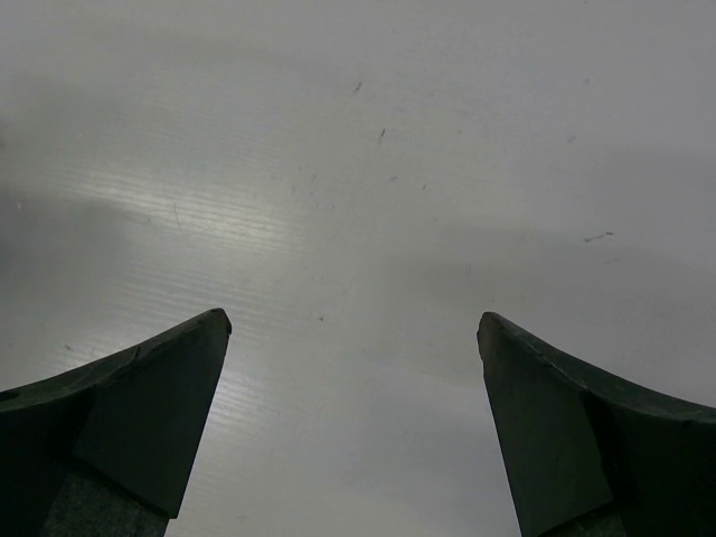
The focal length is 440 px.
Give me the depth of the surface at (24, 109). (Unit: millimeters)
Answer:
293 millimeters
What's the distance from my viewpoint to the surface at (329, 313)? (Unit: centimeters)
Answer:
27.4 centimeters
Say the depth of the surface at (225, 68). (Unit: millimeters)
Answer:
290 millimeters
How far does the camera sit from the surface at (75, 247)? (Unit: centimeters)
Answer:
28.3 centimeters
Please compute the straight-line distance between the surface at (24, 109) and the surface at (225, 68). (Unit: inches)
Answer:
5.5 inches
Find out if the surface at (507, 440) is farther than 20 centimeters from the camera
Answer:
No
